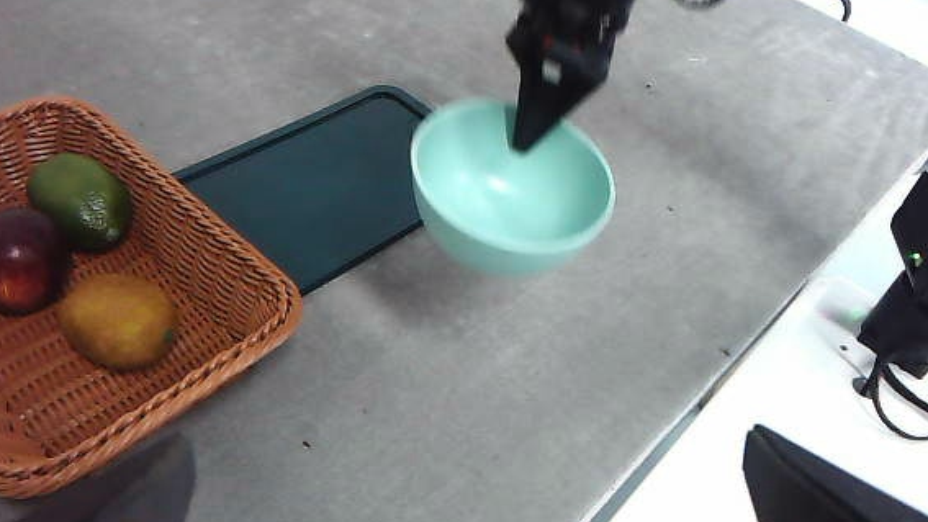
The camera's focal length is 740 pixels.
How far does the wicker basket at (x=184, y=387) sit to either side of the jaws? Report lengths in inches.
The lateral move that lines the hand up with the wicker basket at (x=184, y=387) is 6.3 inches to the left.

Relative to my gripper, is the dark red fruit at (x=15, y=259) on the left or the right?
In the photo, the dark red fruit at (x=15, y=259) is found to the left of the gripper.

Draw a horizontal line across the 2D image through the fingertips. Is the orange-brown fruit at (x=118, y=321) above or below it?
The orange-brown fruit at (x=118, y=321) appears above the fingertips in the 2D image.

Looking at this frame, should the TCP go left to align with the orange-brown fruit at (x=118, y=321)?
Yes

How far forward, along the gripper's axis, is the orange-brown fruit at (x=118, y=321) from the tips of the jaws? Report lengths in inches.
Counting only the direction the gripper points, the orange-brown fruit at (x=118, y=321) is ahead of the jaw tips by 11.8 inches.

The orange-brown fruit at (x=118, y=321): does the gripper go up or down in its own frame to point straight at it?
To aim directly at the orange-brown fruit at (x=118, y=321), the end effector must shift, in its own frame, down.

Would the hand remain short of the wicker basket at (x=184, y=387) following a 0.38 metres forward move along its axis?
No

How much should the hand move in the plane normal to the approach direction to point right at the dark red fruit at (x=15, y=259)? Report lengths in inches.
The sideways and vertical offset from the gripper's axis to the dark red fruit at (x=15, y=259) is 11.1 inches to the left and 3.3 inches down.

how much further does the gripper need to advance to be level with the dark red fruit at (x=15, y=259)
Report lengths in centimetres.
Counting only the direction the gripper points, the dark red fruit at (x=15, y=259) is ahead of the jaw tips by 32.7 centimetres.

